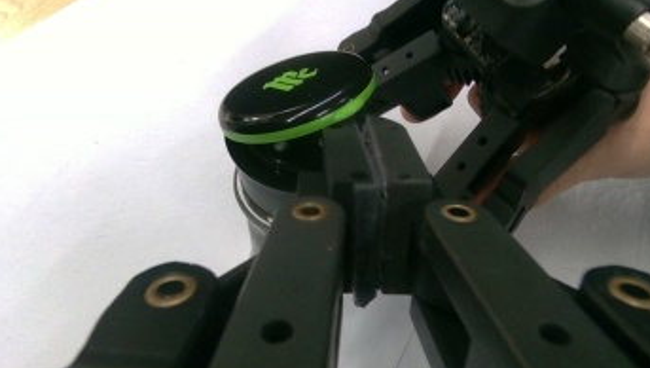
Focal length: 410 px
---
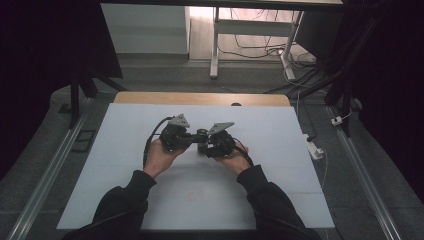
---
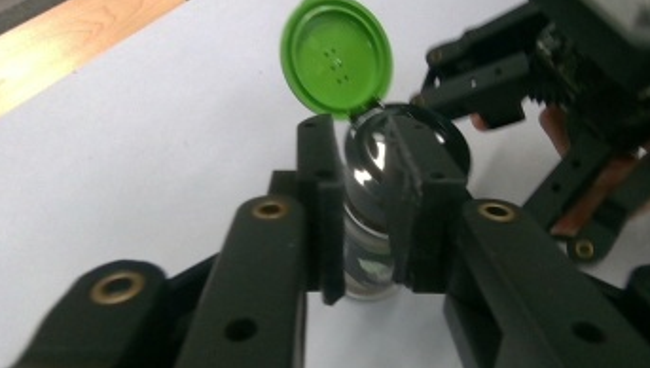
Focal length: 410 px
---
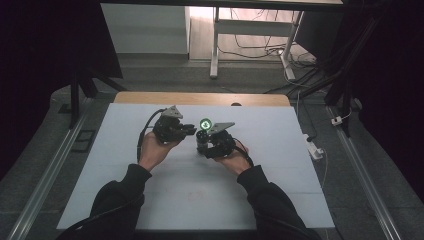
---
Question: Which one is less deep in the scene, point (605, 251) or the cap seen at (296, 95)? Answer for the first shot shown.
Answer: the cap seen at (296, 95)

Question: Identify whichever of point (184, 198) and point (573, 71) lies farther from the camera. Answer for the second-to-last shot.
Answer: point (184, 198)

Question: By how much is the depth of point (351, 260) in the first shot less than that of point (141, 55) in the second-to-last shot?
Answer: 8.0 inches

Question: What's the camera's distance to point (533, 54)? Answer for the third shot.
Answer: about 6.2 inches

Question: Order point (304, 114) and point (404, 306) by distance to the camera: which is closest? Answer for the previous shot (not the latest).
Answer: point (404, 306)

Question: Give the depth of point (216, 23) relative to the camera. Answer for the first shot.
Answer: about 11.4 inches

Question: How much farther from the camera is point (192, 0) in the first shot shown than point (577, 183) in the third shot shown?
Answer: 6.4 inches

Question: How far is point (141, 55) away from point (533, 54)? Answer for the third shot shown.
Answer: about 9.9 inches

